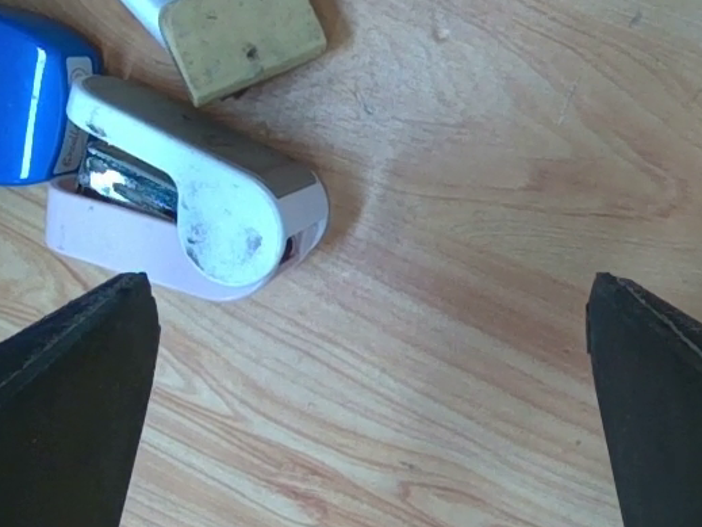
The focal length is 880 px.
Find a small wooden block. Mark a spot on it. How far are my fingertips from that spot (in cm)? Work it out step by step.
Where the fingertips would meet: at (368, 301), depth ≈ 14.9 cm
Small wooden block: at (241, 29), depth ≈ 18.9 cm
Ahead = object depth - fingertip depth = 18.9 - 14.9 = 4.0 cm
Right of the fingertips ≈ -2.8 cm
Down from the fingertips ≈ -5.4 cm
Total distance = √(ahead² + right² + down²) = √(4.0² + (-2.8)² + (-5.4)²) = 7.3 cm
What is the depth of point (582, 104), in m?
0.188
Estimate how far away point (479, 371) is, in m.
0.205
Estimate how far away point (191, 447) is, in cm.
23.5
